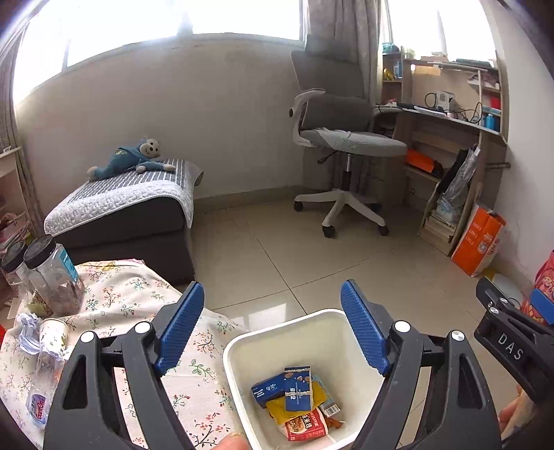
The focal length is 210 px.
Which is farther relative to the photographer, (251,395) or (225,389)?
(251,395)

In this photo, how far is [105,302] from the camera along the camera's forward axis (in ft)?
1.058

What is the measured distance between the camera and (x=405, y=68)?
1.009 metres

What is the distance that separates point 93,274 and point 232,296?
0.466 metres

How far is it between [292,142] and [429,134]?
95.1 centimetres

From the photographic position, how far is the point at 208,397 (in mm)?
210

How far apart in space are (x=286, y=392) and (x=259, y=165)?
3.904 feet

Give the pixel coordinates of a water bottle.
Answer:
(37,405)

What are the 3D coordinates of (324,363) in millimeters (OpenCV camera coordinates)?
(112, 293, 393)

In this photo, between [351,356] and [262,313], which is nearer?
[351,356]

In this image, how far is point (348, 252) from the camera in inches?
36.48

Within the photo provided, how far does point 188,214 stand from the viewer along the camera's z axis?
0.617 m

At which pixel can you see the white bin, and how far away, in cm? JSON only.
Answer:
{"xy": [277, 332], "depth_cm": 31.9}

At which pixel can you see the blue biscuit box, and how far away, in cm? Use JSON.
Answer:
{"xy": [298, 388], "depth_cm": 35.3}

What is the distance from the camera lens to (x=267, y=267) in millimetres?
848

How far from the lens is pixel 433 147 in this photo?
105.7 centimetres

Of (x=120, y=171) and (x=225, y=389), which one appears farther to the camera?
(x=120, y=171)

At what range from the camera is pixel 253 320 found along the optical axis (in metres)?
0.626

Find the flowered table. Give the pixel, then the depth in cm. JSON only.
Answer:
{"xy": [139, 294], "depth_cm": 35.9}

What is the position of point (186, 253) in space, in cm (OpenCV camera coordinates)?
(-28.6, 7.9, 66.7)

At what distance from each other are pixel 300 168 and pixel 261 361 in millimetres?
1255
